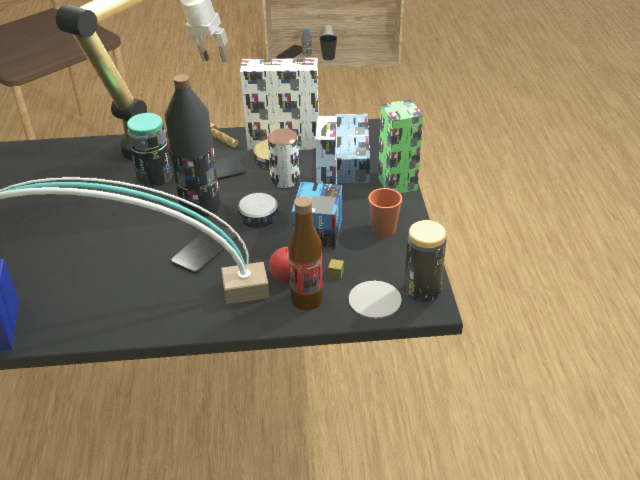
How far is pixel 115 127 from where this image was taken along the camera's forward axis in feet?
10.22

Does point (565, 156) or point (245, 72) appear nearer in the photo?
point (245, 72)

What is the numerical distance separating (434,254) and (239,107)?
78.74 inches

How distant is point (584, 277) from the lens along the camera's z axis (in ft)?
7.83

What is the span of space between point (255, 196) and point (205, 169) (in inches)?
5.07

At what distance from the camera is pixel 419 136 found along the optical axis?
1.64 meters

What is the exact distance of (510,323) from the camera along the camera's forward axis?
224.3cm

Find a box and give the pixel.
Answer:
(323, 210)

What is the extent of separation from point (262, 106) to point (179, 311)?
1.873 feet

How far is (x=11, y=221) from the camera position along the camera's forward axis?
5.490 feet

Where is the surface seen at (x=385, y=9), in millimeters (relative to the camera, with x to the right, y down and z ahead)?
(301, -1060, 3578)

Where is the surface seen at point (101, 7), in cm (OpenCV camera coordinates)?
(-44.9, -47.8, 160.1)

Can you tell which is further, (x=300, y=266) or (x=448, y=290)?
(x=448, y=290)

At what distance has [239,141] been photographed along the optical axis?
190.2 centimetres

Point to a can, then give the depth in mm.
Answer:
(283, 158), 1691 mm

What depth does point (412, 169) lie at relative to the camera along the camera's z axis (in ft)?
5.55

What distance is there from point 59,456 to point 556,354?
1.33 metres

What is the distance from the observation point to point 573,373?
6.875 feet

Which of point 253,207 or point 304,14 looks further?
point 304,14
